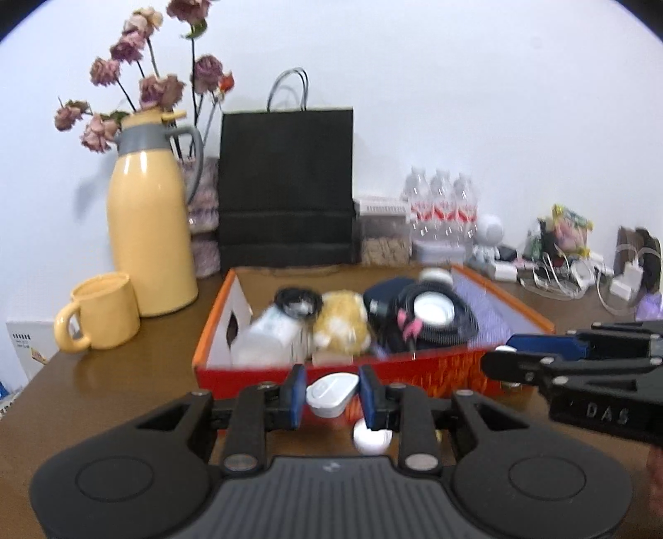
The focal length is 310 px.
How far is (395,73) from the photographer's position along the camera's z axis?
556mm

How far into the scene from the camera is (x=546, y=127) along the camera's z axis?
62.0 centimetres

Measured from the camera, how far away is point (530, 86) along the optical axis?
0.572 m

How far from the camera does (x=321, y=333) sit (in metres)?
0.288

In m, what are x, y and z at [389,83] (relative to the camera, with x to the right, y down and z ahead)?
(0.128, -0.488, 0.566)

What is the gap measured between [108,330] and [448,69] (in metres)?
0.862

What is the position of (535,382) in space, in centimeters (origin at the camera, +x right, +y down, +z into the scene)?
(10.6, 4.4, 13.2)

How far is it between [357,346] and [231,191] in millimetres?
401

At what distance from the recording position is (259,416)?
0.081 m

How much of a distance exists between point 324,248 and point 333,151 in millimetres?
183

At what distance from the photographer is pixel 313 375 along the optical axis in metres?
0.205

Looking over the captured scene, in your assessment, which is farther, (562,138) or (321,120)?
(562,138)

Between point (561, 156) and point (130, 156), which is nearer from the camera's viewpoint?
point (130, 156)

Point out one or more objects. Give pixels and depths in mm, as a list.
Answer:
- yellow plush [341,324]: 290 mm
- yellow thermos [151,231]: 382 mm
- black paper bag [286,186]: 537 mm
- white bottle [265,346]: 247 mm
- loose white cap [371,440]: 215 mm
- red cardboard box [414,368]: 221 mm

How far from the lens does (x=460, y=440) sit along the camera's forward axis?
8.0 cm

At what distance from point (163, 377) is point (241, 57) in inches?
25.89

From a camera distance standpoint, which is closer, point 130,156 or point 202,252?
point 130,156

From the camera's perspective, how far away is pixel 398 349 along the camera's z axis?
0.294 metres
